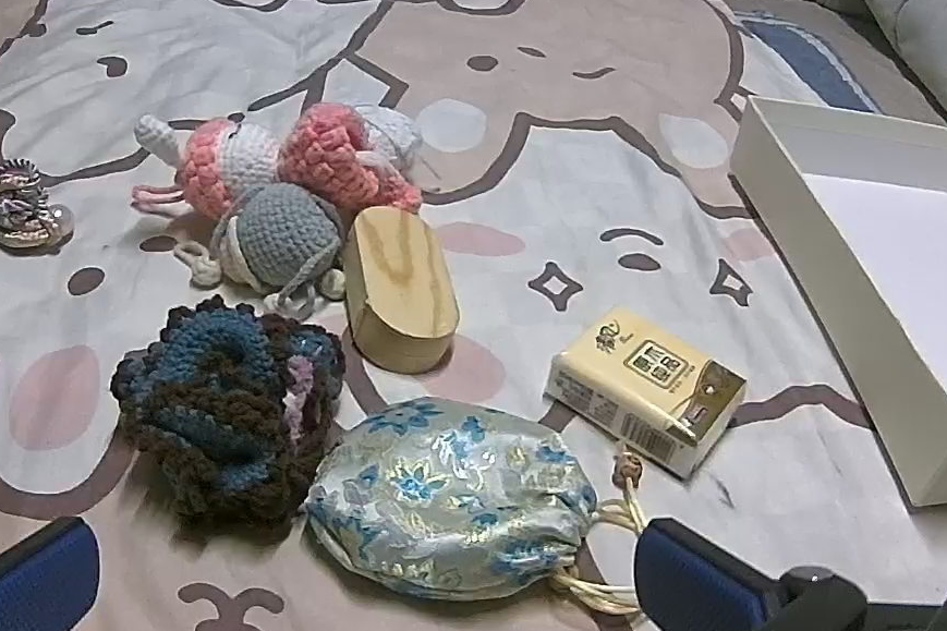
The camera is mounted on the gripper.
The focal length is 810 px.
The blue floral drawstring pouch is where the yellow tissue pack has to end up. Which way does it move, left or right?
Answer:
left
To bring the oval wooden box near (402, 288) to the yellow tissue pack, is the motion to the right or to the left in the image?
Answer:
right
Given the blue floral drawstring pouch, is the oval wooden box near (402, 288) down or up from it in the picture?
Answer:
up
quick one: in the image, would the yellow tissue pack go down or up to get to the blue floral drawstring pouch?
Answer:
down
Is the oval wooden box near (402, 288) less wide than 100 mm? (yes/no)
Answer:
yes
